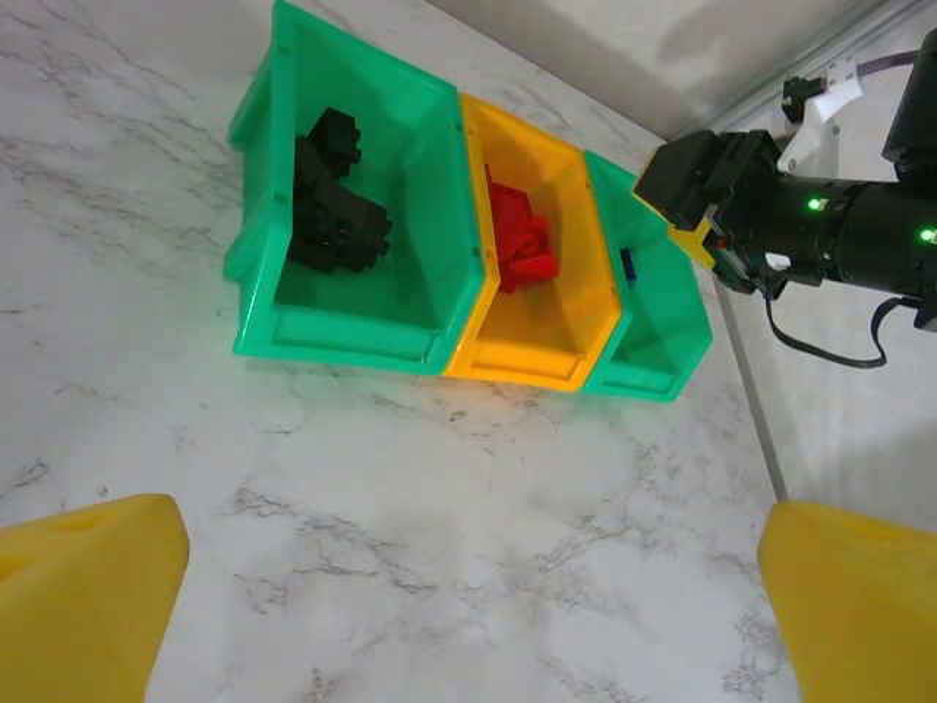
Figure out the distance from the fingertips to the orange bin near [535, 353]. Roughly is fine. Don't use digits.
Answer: eleven inches
